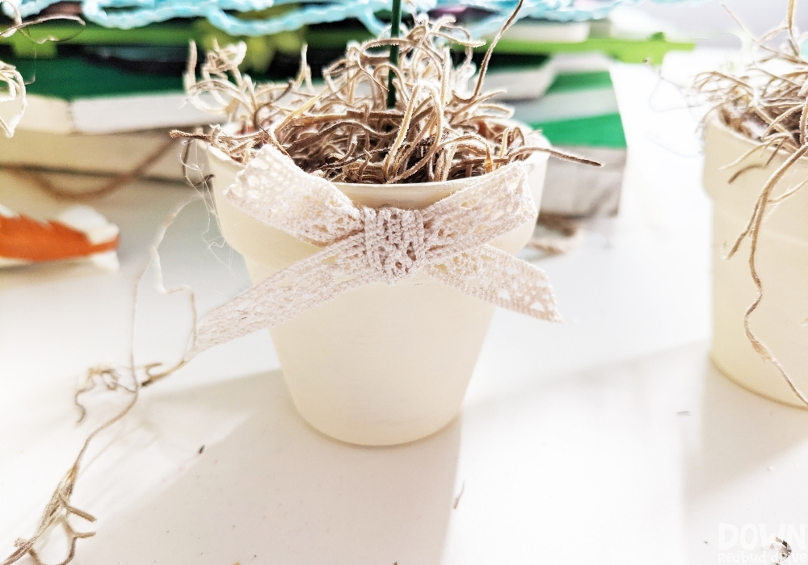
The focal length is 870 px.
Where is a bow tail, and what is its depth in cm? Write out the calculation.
Position in the image: (284, 295)
Opposite edges: (186, 353), (364, 257)
Size in pixels = sqrt((364 - 186)**2 + (353 - 257)**2) = 202 px
Actual size ~ 3.8 cm
Distance = focal length * actual size / size in pixels = 870 * 3.8 / 202 = 16.4 cm
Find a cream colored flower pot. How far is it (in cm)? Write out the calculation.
Position in the image: (372, 325)
Opposite edges: (214, 148), (454, 415)
Size in pixels = sqrt((454 - 214)**2 + (415 - 148)**2) = 359 px
Actual size ~ 7.5 cm
Distance = focal length * actual size / size in pixels = 870 * 7.5 / 359 = 18.2 cm
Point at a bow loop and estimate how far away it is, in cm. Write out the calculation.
Position in the image: (292, 199)
Opposite edges: (237, 173), (359, 230)
Size in pixels = sqrt((359 - 237)**2 + (230 - 173)**2) = 135 px
Actual size ~ 2.4 cm
Distance = focal length * actual size / size in pixels = 870 * 2.4 / 135 = 15.5 cm
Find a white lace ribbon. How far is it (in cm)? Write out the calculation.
Position in the image: (379, 245)
Opposite edges: (204, 316), (534, 216)
Size in pixels = sqrt((534 - 204)**2 + (316 - 216)**2) = 345 px
Actual size ~ 6.3 cm
Distance = focal length * actual size / size in pixels = 870 * 6.3 / 345 = 15.9 cm
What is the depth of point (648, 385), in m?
0.223
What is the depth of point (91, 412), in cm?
20.7
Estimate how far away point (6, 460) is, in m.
0.189
